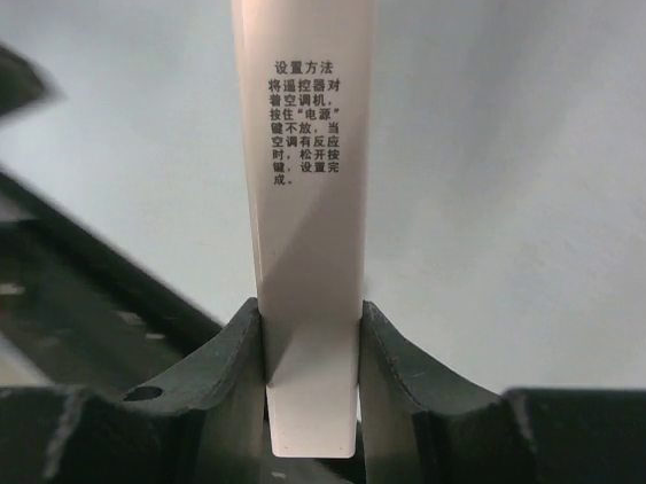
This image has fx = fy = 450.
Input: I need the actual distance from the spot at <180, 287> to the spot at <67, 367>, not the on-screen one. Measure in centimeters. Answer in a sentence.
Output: The real-world distance between the spot at <180, 287> and the spot at <67, 367> is approximately 15.1cm.
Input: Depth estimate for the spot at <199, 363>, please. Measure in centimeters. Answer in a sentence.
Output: The spot at <199, 363> lies at roughly 9.1cm from the camera.
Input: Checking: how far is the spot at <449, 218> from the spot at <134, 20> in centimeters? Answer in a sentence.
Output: The segment joining the spot at <449, 218> and the spot at <134, 20> has a length of 22.4cm.
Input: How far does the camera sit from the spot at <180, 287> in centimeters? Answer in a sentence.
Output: The spot at <180, 287> has a depth from the camera of 30.0cm.
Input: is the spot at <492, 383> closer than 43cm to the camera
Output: Yes.
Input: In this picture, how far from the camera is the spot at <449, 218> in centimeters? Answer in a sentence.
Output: The spot at <449, 218> sits 21.7cm from the camera.
